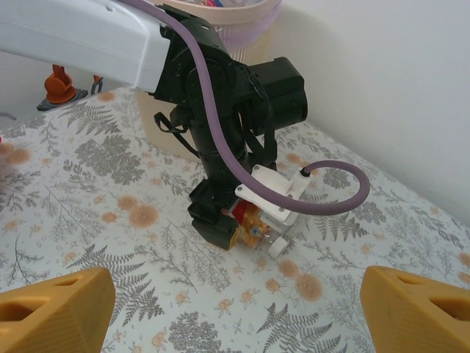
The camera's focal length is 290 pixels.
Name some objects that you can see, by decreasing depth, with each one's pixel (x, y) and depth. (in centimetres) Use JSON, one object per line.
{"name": "orange black device", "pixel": [59, 87], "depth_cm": 70.0}
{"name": "beige plastic bin", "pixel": [247, 32], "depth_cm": 39.0}

